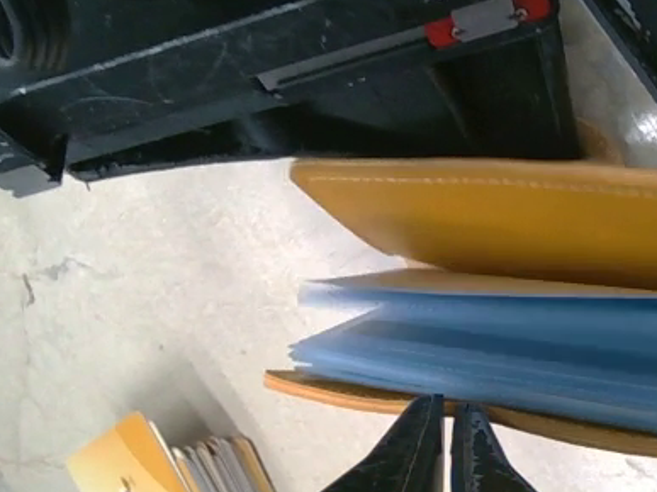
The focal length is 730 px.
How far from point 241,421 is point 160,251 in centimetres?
7.1

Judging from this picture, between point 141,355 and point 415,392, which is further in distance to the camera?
point 141,355

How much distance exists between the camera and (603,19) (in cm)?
18.5

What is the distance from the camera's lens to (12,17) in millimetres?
119

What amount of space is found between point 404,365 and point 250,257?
125mm

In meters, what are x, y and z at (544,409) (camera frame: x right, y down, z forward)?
(0.041, 0.031, 0.133)

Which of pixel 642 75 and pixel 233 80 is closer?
pixel 233 80

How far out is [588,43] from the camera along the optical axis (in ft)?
0.621

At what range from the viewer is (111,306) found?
0.318 meters

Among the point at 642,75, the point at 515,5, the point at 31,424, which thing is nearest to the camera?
the point at 515,5

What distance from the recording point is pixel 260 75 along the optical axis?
12.1 centimetres

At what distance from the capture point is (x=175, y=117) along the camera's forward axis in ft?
0.423

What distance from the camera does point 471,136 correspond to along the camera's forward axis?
0.167m

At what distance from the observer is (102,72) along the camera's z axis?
117 mm

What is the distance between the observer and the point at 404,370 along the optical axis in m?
0.155

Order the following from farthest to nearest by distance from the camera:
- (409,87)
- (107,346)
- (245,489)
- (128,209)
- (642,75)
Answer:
1. (107,346)
2. (128,209)
3. (245,489)
4. (642,75)
5. (409,87)

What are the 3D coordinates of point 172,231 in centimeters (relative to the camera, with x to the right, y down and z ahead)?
(-5.6, -0.5, 29.0)

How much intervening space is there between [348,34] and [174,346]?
0.213m

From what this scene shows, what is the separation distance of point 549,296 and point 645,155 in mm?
70

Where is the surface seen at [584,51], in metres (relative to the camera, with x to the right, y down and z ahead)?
(0.069, -0.053, 0.190)

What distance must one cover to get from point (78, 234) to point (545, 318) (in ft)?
0.752

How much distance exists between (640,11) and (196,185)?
16.5cm

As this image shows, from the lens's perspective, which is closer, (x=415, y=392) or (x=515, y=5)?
(x=515, y=5)
